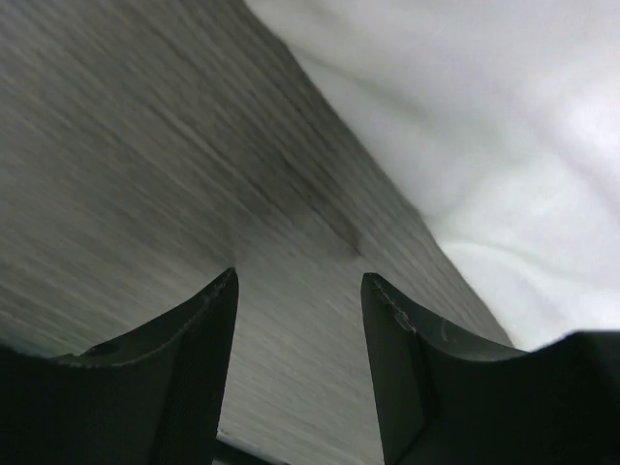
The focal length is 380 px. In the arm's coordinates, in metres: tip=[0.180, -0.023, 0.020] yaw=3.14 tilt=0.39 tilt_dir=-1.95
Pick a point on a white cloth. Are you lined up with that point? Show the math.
White cloth: at (482, 102)
Spot straight below the gripper: (298, 266)
Offset right in the picture ≈ 0.064 m
Offset up in the picture ≈ 0.065 m
Picture right, in the arm's axes = (cos(yaw), sin(yaw)) = (cos(3.14), sin(3.14)) = (-1.000, 0.002)
Picture up, in the arm's axes = (-sin(yaw), cos(yaw)) = (-0.002, -1.000)
Move = offset right · picture right + offset up · picture up = 0.064 · (-1.000, 0.002) + 0.065 · (-0.002, -1.000) = (-0.064, -0.065) m
New position = tip + move = (0.180, -0.023) + (-0.064, -0.065) = (0.116, -0.088) m
Distance to move = √((-0.064)² + (-0.065)²) = 0.091 m
Lined up (within 0.02 m)? 0.091 ≥ 0.02, so no
